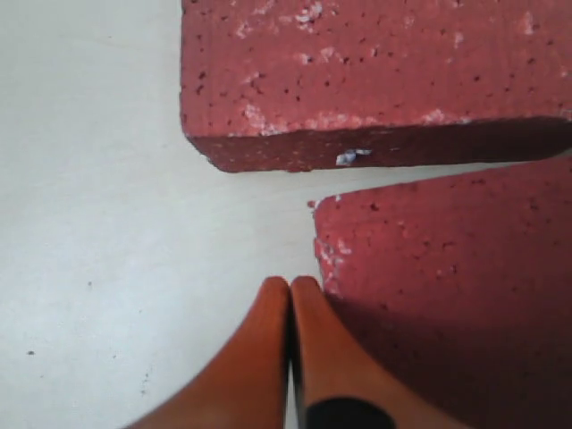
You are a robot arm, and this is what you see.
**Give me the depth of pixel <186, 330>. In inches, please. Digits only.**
6.1

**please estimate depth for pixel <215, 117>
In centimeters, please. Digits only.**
12.8

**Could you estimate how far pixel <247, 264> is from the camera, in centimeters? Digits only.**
15.8

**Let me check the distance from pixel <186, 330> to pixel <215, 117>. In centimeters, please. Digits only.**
7.7

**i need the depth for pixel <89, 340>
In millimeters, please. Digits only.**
157

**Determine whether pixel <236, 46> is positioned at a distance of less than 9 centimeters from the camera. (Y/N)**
N

